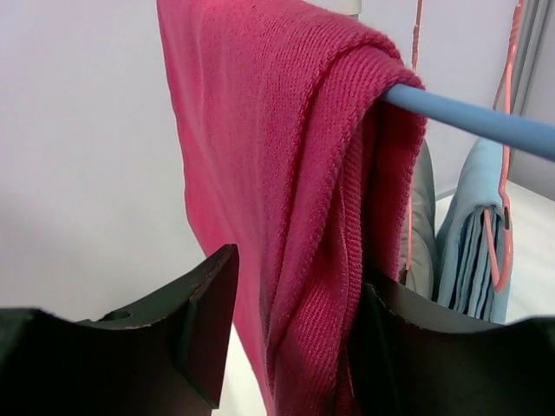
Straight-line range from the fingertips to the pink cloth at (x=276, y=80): 8 cm.
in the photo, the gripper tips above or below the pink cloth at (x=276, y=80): Below.
